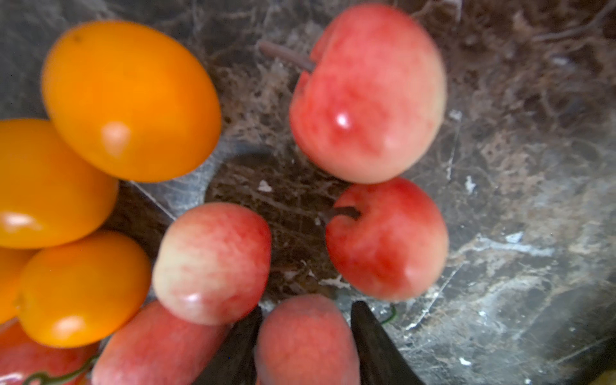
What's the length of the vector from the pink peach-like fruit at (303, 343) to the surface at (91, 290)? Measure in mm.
Around 63 millimeters

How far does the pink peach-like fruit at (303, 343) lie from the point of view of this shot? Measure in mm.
Around 67 millimeters

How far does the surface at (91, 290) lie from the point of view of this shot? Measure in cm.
Around 6.1 centimeters

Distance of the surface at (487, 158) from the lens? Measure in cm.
Around 8.0 centimeters

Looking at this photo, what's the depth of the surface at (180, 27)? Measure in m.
Around 0.060 meters

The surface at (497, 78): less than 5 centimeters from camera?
No

